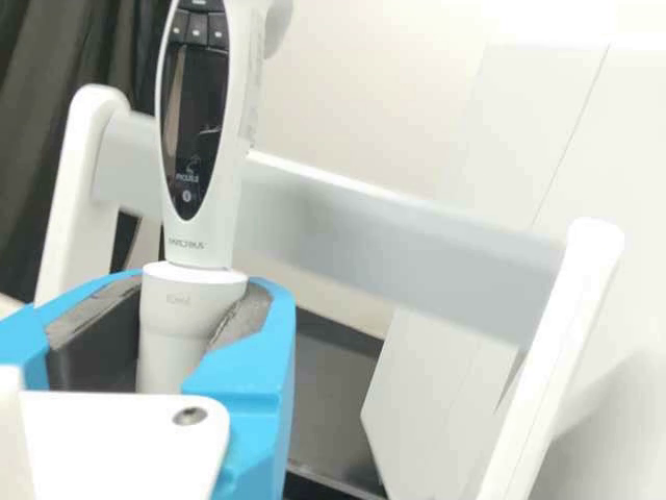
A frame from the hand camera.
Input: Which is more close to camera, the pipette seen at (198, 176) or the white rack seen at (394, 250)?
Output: The pipette.
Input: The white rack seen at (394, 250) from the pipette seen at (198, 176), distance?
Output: 12.5 centimetres.
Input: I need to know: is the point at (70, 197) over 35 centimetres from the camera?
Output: No.
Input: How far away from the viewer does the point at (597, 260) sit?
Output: 19.2 centimetres.
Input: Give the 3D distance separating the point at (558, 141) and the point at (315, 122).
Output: 80.4 centimetres.
